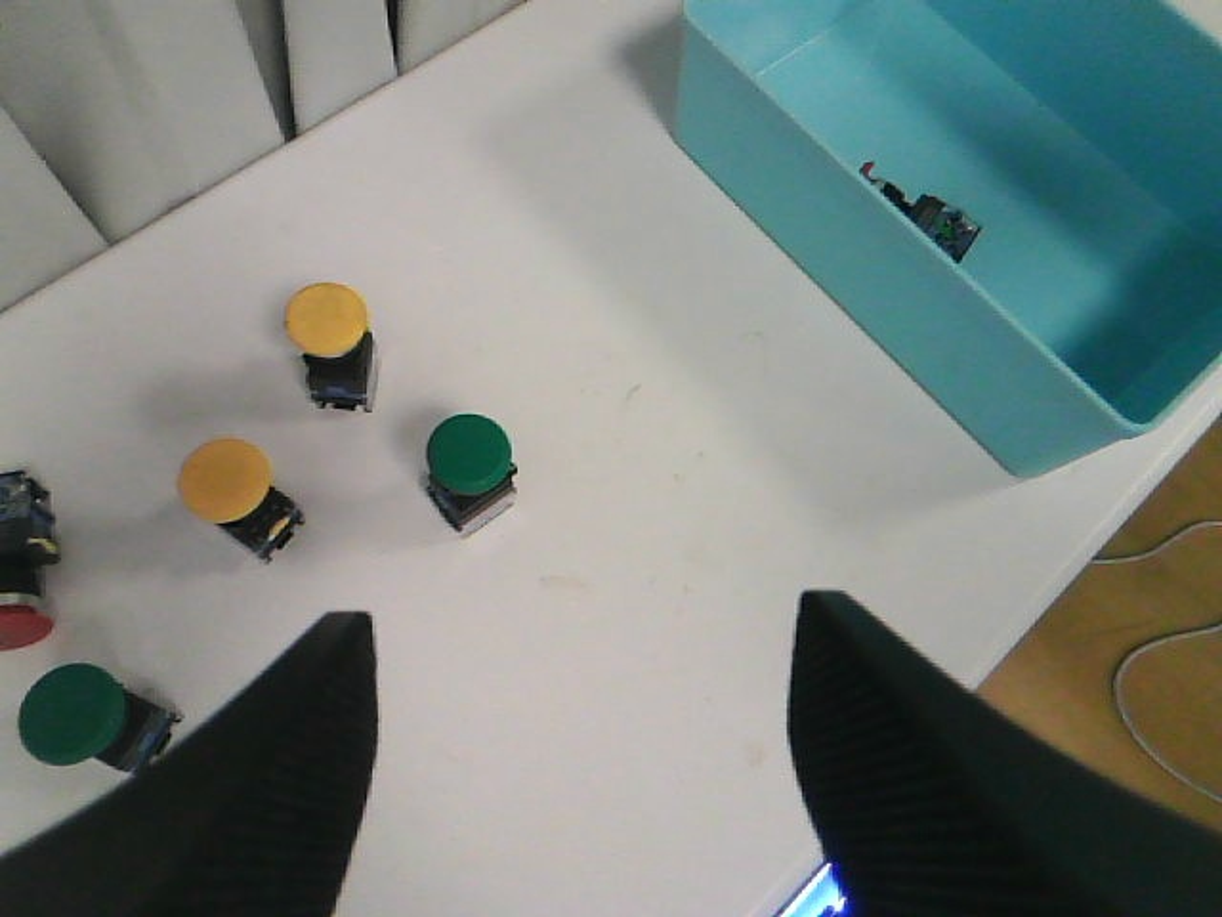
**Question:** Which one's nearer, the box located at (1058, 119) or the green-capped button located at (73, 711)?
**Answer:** the green-capped button

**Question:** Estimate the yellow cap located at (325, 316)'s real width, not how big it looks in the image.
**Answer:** 0.038 metres

